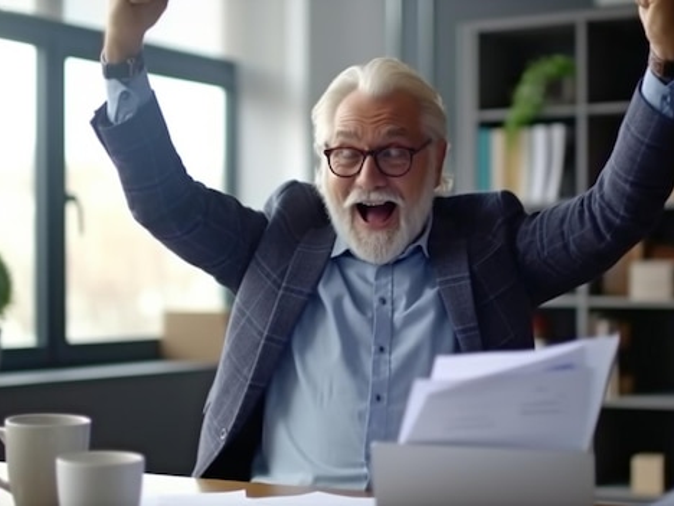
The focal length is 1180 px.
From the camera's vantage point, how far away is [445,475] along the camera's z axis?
111 cm

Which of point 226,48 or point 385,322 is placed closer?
point 385,322

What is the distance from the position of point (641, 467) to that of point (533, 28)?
1.47m

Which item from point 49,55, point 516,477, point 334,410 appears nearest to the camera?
point 516,477

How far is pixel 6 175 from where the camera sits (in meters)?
3.80

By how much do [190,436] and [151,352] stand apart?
39cm

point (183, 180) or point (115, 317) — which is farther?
point (115, 317)

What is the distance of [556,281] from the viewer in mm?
2000

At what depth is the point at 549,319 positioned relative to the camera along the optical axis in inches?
158

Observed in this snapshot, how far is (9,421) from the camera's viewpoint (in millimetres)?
1294

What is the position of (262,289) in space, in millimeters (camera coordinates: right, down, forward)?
(-124, 60, 1980)

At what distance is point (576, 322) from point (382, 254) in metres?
2.04

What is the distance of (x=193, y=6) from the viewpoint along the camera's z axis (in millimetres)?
4293

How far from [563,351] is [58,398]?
2.72 m

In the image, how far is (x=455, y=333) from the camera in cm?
190

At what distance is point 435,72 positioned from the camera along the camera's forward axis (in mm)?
4385

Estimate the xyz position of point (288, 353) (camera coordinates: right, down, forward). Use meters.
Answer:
(-0.08, 0.17, 1.97)

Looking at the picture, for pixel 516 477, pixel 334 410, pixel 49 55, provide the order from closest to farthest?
pixel 516 477 < pixel 334 410 < pixel 49 55

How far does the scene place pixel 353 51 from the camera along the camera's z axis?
14.6 feet

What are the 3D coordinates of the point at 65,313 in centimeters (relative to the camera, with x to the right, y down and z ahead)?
(-90, 20, 395)

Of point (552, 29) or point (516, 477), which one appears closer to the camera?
point (516, 477)

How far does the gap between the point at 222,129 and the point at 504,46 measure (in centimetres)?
118

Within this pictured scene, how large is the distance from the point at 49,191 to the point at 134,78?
2160 millimetres
